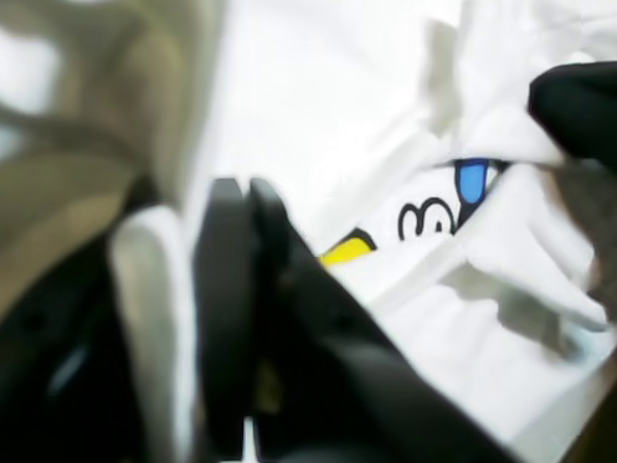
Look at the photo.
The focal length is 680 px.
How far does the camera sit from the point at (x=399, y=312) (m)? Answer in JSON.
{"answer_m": 0.233}
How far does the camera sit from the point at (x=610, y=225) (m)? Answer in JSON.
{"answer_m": 0.319}
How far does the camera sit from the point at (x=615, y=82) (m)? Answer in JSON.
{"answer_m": 0.292}
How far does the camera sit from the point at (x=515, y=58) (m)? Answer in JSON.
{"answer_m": 0.296}
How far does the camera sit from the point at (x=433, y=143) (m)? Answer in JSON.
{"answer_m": 0.254}
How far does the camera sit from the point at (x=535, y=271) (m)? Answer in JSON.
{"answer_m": 0.271}
